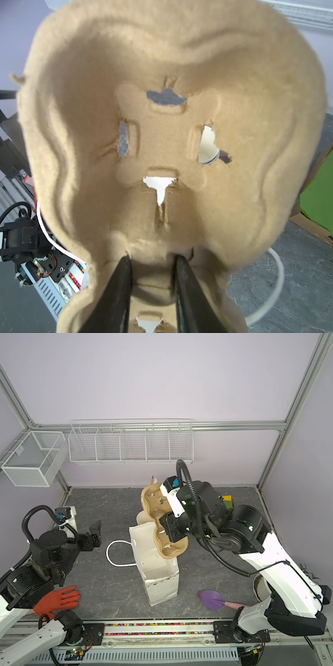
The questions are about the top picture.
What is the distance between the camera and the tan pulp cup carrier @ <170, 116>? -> Approx. 85 millimetres
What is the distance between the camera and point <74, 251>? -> Approx. 79 millimetres
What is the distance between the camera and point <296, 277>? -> Approx. 429 millimetres
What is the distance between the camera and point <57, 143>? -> Approx. 60 millimetres
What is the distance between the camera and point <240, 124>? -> Approx. 78 millimetres
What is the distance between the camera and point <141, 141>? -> Approx. 91 millimetres
